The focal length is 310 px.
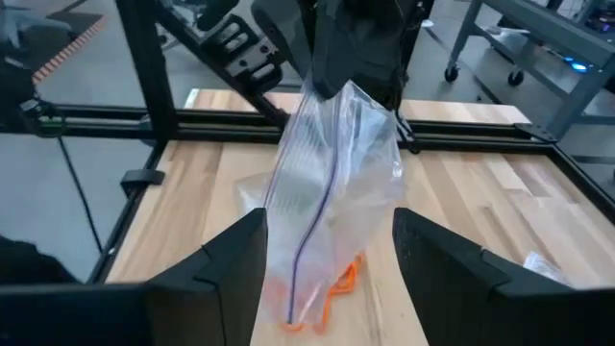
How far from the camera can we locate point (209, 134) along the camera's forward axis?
0.545 metres

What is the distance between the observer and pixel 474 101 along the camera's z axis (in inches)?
88.59

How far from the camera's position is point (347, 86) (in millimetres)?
144

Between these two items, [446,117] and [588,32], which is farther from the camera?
[588,32]

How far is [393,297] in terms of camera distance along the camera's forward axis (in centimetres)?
36.8

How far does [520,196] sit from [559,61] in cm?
190.4

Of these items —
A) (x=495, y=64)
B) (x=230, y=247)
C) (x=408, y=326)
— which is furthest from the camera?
(x=495, y=64)

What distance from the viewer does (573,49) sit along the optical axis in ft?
4.487

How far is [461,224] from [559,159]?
0.292 meters

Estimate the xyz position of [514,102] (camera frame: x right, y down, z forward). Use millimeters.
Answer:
(1528, -499, 2282)

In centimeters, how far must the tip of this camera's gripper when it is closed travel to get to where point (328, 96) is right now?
5.7

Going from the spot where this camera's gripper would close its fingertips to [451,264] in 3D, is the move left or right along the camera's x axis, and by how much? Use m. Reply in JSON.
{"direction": "right", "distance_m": 0.023}

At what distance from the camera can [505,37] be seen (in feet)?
7.068

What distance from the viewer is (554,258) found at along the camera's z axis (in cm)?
42.8

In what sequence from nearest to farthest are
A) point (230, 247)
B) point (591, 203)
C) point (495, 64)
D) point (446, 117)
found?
point (230, 247) < point (591, 203) < point (446, 117) < point (495, 64)

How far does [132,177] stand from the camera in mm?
463

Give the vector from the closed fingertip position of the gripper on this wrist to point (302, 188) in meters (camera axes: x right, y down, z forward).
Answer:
(-0.013, -0.010, 0.035)

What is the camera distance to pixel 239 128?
56.2 cm

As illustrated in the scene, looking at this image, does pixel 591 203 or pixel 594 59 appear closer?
pixel 591 203

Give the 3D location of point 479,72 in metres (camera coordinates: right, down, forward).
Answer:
(1.465, -0.826, 2.628)

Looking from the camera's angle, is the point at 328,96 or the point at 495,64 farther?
the point at 495,64

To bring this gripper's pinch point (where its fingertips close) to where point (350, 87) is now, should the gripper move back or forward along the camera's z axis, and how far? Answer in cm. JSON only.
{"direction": "forward", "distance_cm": 3.7}

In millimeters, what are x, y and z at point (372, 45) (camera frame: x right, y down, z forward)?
(37, -70, 174)

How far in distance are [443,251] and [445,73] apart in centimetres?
276.8

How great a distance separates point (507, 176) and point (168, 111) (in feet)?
1.947

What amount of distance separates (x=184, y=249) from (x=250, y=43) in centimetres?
28.3

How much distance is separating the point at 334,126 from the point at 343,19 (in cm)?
5.7
